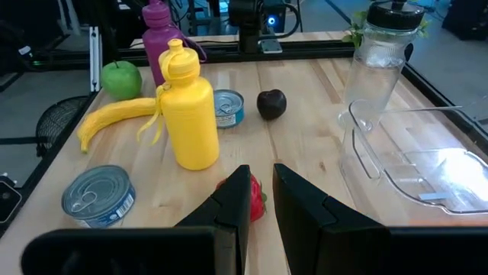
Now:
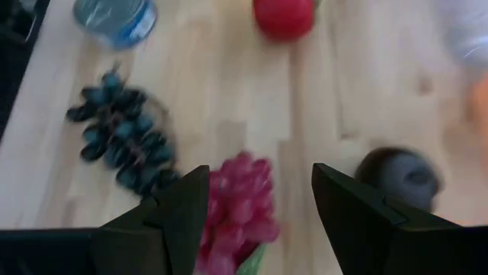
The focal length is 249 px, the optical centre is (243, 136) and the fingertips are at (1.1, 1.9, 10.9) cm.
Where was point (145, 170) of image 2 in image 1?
out of view
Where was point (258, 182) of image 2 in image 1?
out of view
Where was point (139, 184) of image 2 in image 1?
out of view
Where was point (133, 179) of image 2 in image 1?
out of view
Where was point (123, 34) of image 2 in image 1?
[101, 220]
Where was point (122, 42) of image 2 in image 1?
[99, 225]
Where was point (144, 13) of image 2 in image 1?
[124, 201]
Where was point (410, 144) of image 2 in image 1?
out of view
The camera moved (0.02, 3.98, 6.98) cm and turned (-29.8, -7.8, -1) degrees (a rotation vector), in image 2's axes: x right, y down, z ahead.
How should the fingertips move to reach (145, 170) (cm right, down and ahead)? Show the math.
Match in image 1: out of view, so can't triangulate
Depth by eye ≈ 21.1 cm
Right of the camera = (x − centre x) × depth / focal length = (145 − 243) × 21.1 / 249 = -8.3 cm
Down from the camera = (y − centre y) × depth / focal length = (170 − 136) × 21.1 / 249 = 2.9 cm
Offset = (right, down, depth) − fingertips = (-8.3, 2.9, 21.1) − (1.1, 1.9, 10.9) = (-9.4, 1.0, 10.2) cm
Between the fingers? no
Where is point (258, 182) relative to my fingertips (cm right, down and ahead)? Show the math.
Match in image 1: out of view, so can't triangulate
Depth by eye ≈ 17.5 cm
Right of the camera = (x − centre x) × depth / focal length = (258 − 243) × 17.5 / 249 = 1.1 cm
Down from the camera = (y − centre y) × depth / focal length = (182 − 136) × 17.5 / 249 = 3.2 cm
Offset = (right, down, depth) − fingertips = (1.1, 3.2, 17.5) − (1.1, 1.9, 10.9) = (0.0, 1.3, 6.6) cm
Between the fingers? no
